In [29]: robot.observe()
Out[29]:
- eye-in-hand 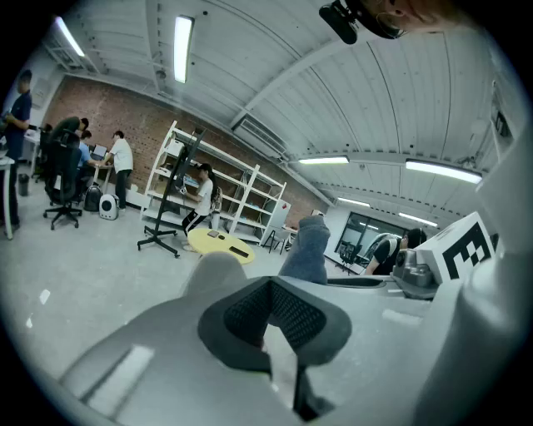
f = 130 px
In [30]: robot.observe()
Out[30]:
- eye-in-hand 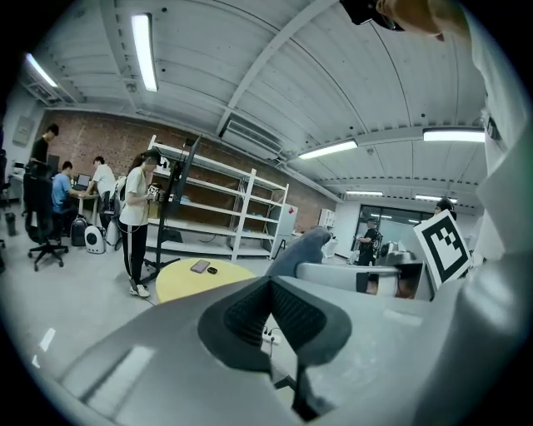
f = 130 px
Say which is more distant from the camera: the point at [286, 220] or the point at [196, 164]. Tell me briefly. That's the point at [286, 220].
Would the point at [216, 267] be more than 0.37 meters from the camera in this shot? yes
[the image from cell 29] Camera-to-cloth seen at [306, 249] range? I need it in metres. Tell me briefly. It's about 0.13 meters away.
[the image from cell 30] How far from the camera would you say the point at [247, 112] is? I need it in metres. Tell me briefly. 1.87 meters, roughly.
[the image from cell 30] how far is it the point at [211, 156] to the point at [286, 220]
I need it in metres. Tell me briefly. It comes to 2.32 meters.
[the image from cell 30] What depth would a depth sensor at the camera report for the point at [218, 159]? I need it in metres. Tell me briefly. Somewhere near 2.62 meters.
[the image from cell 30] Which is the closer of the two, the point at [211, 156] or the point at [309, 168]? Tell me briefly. Going with the point at [211, 156].
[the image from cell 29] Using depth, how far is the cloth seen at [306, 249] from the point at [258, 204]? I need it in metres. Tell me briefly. Close to 3.59 meters.
